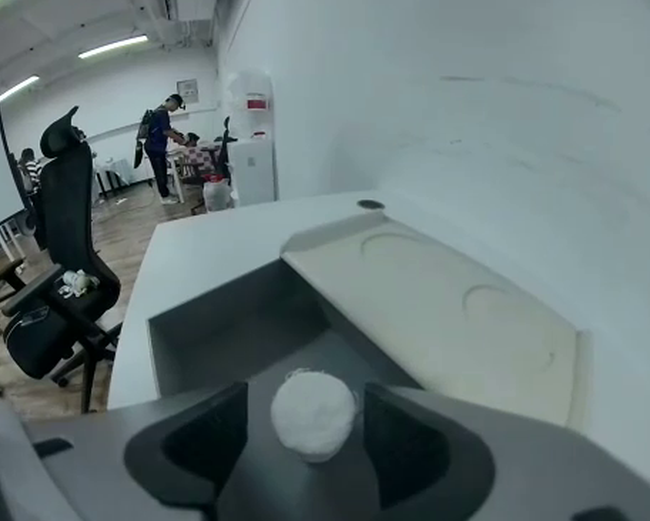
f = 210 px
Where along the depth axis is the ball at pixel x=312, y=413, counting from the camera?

77 mm

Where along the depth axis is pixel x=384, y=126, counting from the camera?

523 mm

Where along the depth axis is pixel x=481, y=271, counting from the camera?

157 mm

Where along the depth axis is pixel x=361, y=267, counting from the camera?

158 mm

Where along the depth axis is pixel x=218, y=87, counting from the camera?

3335 mm

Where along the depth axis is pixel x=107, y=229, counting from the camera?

1976 mm

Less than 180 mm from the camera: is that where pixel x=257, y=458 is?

Yes

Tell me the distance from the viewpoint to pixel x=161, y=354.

113 mm

